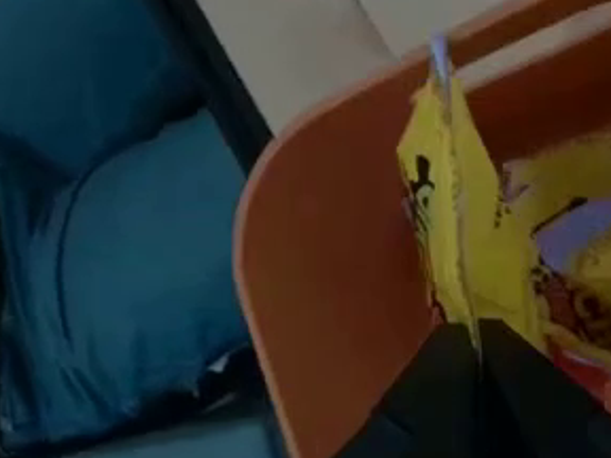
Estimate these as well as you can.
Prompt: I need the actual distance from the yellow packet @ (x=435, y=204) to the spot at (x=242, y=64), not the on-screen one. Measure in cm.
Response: Straight line: 15.8 centimetres.

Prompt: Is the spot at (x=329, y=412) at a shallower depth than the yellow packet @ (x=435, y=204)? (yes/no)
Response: No

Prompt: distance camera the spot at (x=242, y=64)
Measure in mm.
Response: 256 millimetres from the camera.

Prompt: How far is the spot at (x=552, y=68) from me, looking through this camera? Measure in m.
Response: 0.140 metres, roughly.

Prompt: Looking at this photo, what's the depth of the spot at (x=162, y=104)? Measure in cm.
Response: I'd say 69.2 centimetres.

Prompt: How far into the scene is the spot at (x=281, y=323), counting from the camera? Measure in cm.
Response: Approximately 15.9 centimetres.

